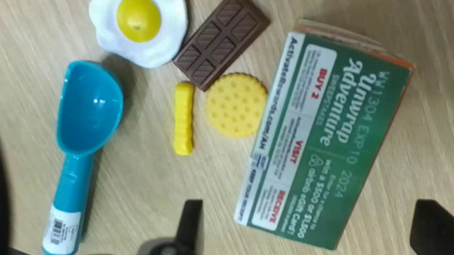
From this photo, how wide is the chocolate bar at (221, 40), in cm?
3.2 cm
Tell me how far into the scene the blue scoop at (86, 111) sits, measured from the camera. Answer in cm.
28.4 cm
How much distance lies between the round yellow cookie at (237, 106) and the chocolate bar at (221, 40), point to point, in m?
0.047 m
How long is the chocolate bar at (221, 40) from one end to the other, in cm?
6.6 cm
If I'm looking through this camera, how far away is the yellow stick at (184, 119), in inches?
11.2 in
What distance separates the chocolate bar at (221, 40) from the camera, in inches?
10.2 in
